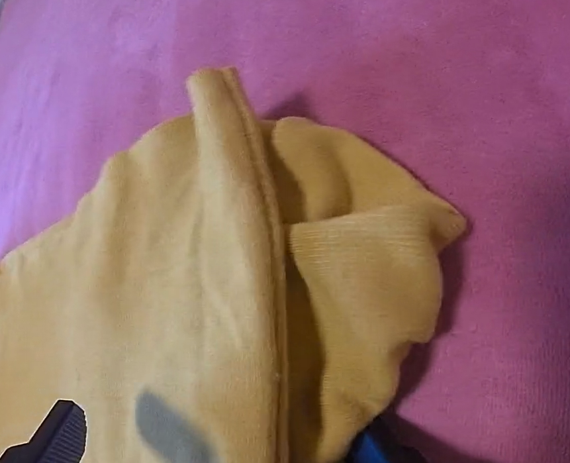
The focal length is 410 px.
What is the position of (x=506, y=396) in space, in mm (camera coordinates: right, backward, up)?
(55, -82, -36)

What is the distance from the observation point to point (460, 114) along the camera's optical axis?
10.7cm

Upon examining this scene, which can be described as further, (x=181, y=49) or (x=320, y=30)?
(x=181, y=49)

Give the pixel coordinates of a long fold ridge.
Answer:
(259,295)

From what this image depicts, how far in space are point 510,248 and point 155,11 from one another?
23.8 centimetres

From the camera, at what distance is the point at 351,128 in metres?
0.13

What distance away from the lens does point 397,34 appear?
0.12 meters

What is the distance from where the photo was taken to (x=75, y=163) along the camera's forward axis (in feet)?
0.76

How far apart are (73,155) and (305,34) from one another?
0.17 m

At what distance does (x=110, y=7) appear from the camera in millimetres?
274

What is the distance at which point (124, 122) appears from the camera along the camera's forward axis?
0.21m

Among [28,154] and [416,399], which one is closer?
[416,399]

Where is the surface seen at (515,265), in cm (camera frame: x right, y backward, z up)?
(5.7, -9.0, -0.6)

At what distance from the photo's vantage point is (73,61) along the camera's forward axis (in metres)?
0.28

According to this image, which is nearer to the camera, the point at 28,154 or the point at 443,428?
the point at 443,428

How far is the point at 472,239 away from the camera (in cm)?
9.8

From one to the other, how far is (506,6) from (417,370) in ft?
0.37

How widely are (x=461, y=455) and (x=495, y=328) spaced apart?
0.105ft
